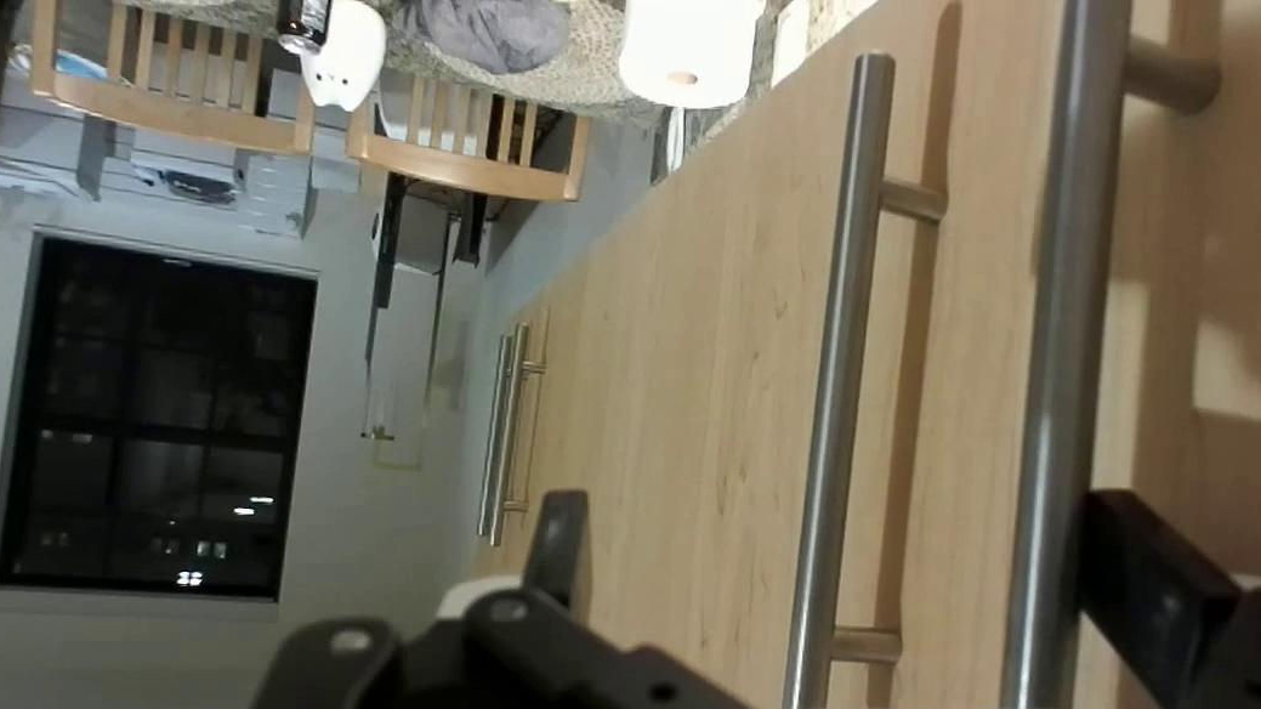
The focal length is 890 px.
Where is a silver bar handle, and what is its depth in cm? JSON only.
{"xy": [495, 435], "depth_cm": 89.5}
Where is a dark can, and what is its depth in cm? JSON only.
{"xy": [306, 38], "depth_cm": 118.1}
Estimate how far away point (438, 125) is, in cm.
180.7
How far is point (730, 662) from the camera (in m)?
0.352
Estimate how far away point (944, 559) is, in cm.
23.7
